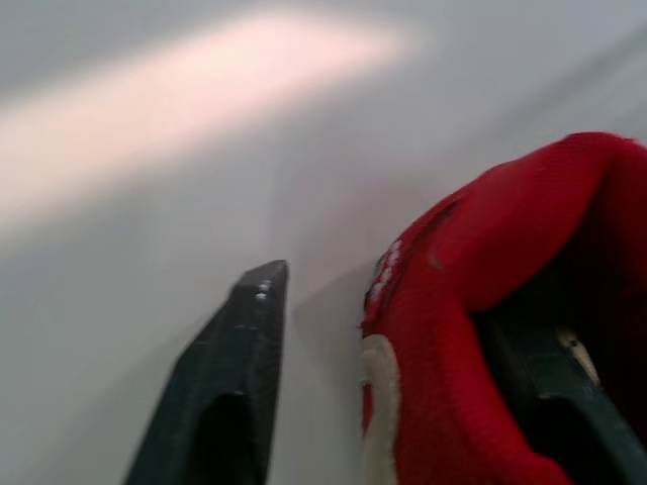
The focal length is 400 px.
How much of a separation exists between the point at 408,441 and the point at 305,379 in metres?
0.033

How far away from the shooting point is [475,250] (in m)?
0.062

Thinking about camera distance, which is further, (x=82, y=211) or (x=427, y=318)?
(x=82, y=211)

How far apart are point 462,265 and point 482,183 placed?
19mm

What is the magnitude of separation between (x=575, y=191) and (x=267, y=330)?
0.057 m

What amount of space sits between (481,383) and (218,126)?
0.298 feet

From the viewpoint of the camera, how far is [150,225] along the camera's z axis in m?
0.099

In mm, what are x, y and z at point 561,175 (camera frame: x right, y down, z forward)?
(37, -10, 62)

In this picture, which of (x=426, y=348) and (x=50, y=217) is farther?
(x=50, y=217)

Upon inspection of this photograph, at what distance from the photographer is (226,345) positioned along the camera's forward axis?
0.066 m

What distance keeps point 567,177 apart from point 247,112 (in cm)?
8.3

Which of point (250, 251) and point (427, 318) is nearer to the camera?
point (427, 318)

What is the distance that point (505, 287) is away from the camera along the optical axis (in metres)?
0.063

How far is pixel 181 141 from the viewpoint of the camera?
0.107 m

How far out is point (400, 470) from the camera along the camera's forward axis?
0.209 ft

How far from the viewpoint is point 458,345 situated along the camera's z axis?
0.195 feet

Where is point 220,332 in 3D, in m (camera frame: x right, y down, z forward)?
(-0.018, 0.016, 0.070)

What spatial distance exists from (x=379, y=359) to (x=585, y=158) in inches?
1.91

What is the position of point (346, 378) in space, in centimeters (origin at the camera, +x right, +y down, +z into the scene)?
(0.5, 3.2, 9.1)

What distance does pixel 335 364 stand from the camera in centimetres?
9.2

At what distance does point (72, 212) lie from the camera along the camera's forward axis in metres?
0.099
